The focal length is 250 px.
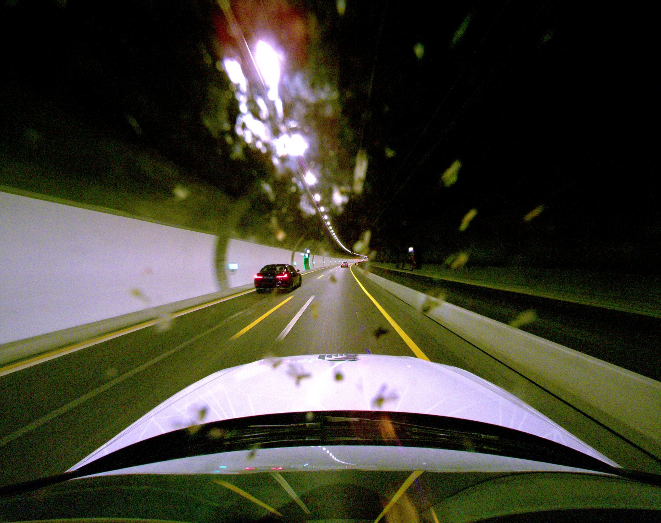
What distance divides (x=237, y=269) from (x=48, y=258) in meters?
10.6

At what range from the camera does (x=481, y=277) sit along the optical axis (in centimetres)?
1696

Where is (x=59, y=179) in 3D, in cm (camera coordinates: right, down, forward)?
(-640, -185, 575)

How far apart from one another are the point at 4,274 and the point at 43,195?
1.81 meters

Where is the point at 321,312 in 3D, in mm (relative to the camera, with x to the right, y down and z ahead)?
(-406, 1554, 7493)

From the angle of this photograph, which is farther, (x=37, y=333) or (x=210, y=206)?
(x=210, y=206)

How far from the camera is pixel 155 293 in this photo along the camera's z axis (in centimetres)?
905

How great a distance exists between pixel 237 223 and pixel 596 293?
17.1 metres

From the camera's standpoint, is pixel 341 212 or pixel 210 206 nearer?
pixel 210 206

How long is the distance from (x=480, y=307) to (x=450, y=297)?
79.7 inches

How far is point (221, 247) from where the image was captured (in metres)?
14.2

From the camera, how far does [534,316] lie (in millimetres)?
6531

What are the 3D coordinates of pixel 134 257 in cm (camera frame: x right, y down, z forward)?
(-677, -7, 834)

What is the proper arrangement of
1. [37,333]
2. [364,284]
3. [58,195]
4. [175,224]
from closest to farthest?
1. [37,333]
2. [58,195]
3. [175,224]
4. [364,284]

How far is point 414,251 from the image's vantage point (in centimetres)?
3123

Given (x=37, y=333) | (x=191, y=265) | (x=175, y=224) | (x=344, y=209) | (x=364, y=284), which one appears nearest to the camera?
(x=37, y=333)

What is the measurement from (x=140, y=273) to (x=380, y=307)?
8319mm

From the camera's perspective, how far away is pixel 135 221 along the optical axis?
8.16 metres

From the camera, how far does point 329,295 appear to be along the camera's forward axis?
36.6ft

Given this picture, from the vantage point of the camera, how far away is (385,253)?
59605mm

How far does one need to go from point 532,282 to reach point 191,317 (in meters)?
15.0

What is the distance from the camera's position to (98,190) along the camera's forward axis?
21.6 feet

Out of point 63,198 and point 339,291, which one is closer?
point 63,198
